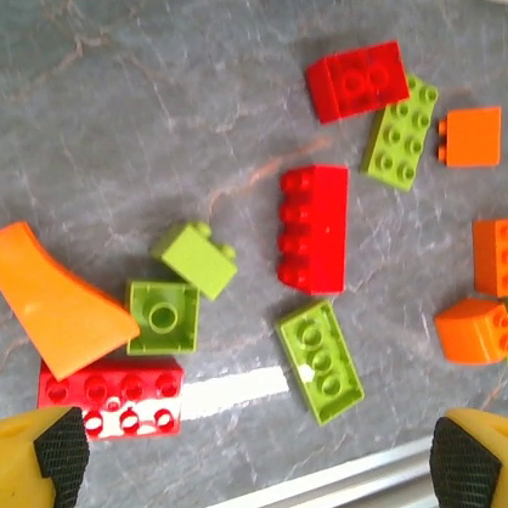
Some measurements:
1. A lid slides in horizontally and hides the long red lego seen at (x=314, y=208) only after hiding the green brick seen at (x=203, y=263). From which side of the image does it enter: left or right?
left
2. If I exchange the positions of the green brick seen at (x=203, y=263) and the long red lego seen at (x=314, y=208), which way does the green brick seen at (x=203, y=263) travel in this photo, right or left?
right
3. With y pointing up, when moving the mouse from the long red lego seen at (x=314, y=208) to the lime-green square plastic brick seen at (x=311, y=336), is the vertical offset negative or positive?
negative
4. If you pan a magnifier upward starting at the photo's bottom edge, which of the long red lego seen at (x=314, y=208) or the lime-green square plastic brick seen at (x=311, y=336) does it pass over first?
the lime-green square plastic brick
